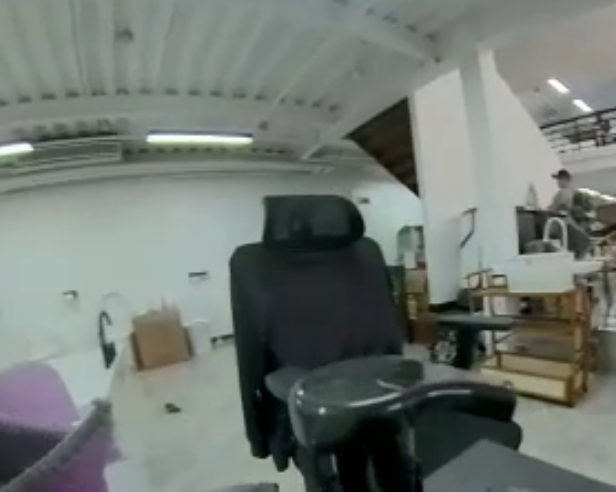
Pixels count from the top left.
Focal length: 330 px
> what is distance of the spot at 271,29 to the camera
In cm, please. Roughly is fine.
Approx. 276 centimeters.
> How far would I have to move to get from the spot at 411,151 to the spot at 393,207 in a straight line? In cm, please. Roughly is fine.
Approx. 190 centimeters.
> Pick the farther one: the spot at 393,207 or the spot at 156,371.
The spot at 393,207.
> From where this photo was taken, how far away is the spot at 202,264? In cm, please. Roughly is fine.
Approx. 500 centimeters.
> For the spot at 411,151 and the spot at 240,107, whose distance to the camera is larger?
The spot at 411,151.
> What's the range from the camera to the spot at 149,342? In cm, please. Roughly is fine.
Approx. 404 centimeters.
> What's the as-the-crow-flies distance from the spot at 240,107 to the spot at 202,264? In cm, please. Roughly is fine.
Approx. 228 centimeters.
